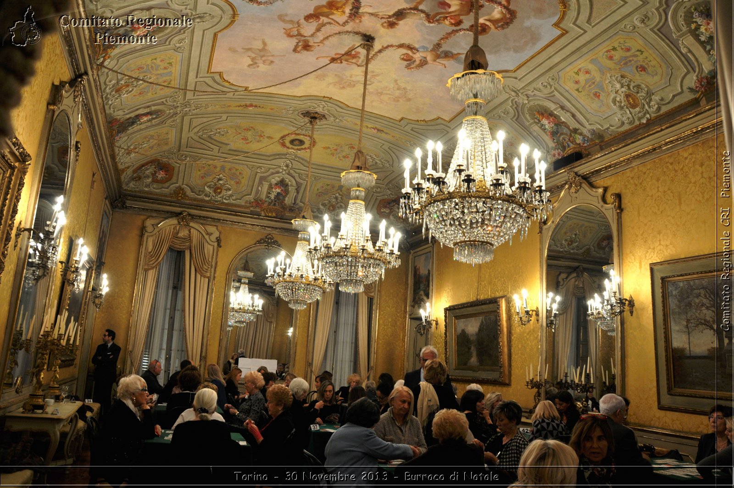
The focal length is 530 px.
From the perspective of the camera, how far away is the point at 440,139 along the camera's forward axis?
11.2 meters

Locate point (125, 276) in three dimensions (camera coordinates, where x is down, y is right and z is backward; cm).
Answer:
(79, -597, -1312)

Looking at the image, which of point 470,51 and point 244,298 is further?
point 244,298

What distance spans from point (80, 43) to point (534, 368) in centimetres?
873

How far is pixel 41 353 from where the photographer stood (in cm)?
636

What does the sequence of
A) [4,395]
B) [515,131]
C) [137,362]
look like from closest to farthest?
[4,395] → [515,131] → [137,362]

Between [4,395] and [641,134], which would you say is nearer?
[4,395]

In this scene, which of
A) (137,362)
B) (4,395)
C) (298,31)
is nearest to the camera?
(4,395)

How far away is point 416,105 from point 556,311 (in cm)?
456

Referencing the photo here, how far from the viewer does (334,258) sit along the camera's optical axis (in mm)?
7965

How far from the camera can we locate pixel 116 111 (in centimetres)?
938

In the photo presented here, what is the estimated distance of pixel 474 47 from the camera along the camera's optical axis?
577 cm

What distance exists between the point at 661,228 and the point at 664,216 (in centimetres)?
18

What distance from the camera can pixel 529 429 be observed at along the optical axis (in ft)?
29.4

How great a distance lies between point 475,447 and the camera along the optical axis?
3842 mm

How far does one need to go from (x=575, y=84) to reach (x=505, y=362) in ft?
17.5

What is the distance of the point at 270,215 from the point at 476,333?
648cm

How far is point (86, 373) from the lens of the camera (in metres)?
11.9

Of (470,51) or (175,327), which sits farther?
(175,327)

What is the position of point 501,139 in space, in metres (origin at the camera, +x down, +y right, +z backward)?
(-1.12, 1.44, -5.66)

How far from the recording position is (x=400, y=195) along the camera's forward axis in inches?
548

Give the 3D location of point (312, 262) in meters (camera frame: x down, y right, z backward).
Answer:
(0.40, -1.14, -11.14)

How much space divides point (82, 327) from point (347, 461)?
8.61 m
